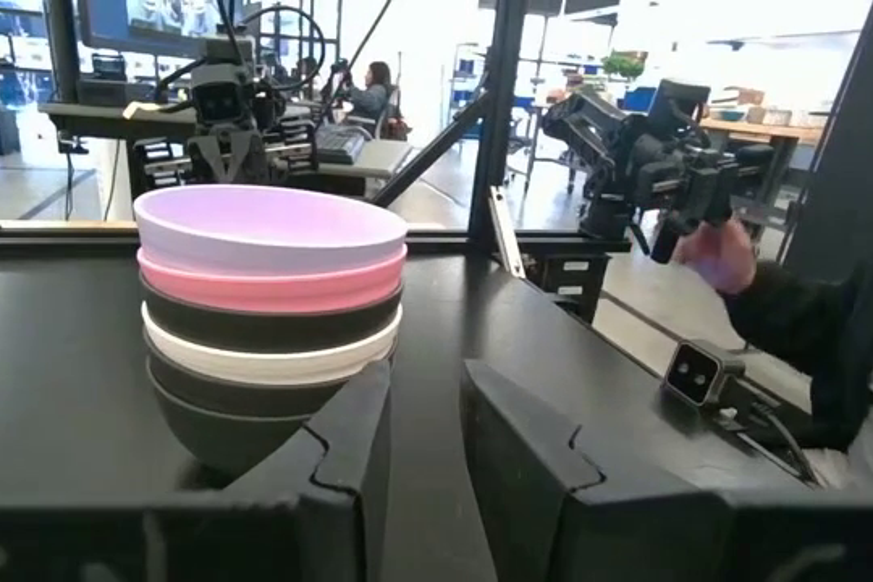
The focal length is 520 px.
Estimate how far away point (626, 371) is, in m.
0.49
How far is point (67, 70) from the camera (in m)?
1.16
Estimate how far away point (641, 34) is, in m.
4.15
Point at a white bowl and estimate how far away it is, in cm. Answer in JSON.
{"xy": [304, 369], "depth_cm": 25.9}
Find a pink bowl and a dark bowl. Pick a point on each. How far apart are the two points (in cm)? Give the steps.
Pink bowl: at (345, 290), depth ~ 25.6 cm
Dark bowl: at (219, 328), depth ~ 25.0 cm
Gap across the image ~ 6.3 cm
Depth gap = 25.6 - 25.0 = 0.6 cm
Straight-line distance = sqrt(gap across the image**2 + depth gap**2) = sqrt(6.3**2 + 0.6**2) = 6.3 cm
